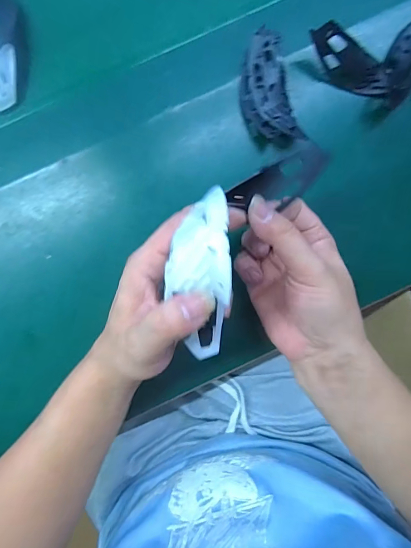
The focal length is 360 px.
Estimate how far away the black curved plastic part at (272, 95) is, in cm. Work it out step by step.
Endpoints: (253, 34), (285, 149)
Physical size ≈ 10.9 cm
Apparent size = sqrt((285 - 253)^2 + (149 - 34)^2) = 119 px
Depth = focal length * physical size / apparent size = 360 * 10.9 / 119 = 33.0 cm
